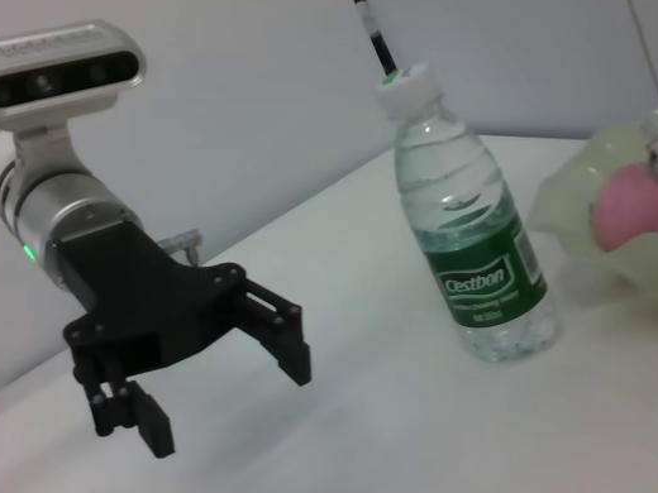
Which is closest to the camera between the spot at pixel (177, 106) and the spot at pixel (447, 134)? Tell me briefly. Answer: The spot at pixel (447, 134) sits closer.
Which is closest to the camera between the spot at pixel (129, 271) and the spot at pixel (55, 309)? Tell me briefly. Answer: The spot at pixel (129, 271) sits closer.
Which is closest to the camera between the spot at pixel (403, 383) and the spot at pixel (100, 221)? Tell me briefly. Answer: The spot at pixel (100, 221) sits closer.
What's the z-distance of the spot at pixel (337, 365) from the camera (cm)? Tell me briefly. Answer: Maybe 54.2 centimeters.
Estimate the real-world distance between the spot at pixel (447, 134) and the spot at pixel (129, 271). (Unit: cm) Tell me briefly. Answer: Around 18.0 centimeters, point to point.
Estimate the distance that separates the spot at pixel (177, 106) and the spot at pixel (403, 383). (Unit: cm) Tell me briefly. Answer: Roughly 50.3 centimeters.
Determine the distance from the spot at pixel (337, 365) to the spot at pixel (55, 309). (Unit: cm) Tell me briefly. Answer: About 43.2 centimeters.
